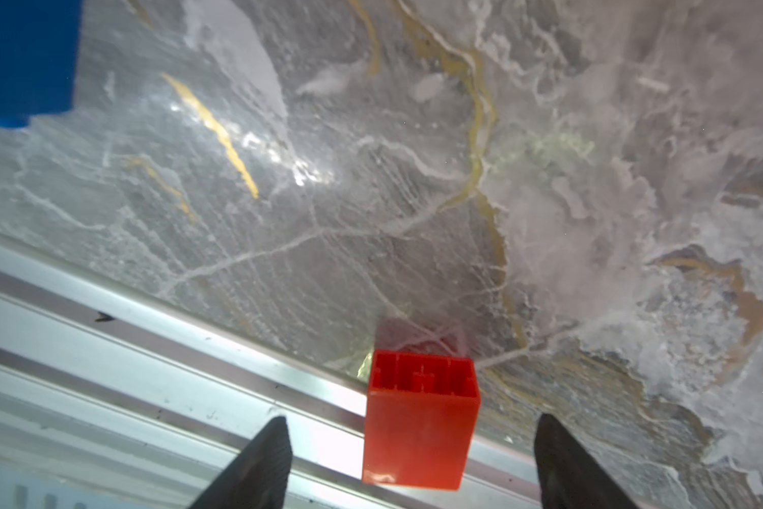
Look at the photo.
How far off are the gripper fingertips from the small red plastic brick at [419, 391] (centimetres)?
1.2 centimetres
